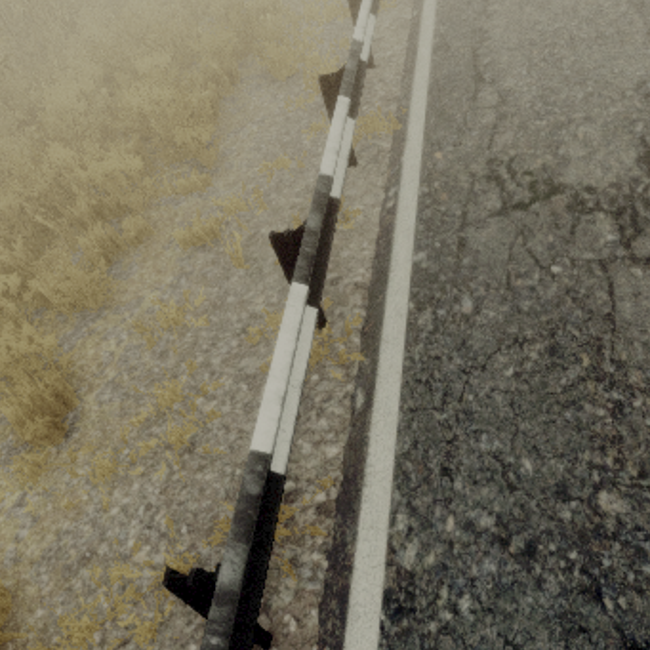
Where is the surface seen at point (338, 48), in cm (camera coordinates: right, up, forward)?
(19, 358, 762)

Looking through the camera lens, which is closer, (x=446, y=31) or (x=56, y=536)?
(x=56, y=536)

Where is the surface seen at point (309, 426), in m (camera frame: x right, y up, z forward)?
(-0.08, -0.63, 4.00)

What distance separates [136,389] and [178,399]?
376 mm

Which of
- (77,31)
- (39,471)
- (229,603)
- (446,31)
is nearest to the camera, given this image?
(229,603)

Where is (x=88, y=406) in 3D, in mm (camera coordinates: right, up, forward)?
(-1697, -574, 4669)

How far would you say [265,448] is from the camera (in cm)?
279

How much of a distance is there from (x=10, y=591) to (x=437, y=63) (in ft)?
19.4

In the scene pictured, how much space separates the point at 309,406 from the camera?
410 cm

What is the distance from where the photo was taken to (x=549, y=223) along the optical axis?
430cm

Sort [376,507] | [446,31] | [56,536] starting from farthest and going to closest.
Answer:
1. [446,31]
2. [56,536]
3. [376,507]

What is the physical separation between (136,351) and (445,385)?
8.22 feet

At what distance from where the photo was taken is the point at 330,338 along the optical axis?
443 centimetres

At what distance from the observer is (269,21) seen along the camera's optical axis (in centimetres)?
816

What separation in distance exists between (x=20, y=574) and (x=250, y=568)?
79.6 inches

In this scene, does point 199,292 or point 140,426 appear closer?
point 140,426

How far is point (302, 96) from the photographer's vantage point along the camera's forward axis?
23.0 feet

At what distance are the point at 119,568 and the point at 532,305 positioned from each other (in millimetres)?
2946

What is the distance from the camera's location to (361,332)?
4.37m

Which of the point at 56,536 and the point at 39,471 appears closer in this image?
the point at 56,536

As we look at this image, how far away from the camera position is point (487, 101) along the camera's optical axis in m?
5.59

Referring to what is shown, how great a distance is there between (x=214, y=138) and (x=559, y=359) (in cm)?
482

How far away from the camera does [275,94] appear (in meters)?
7.21
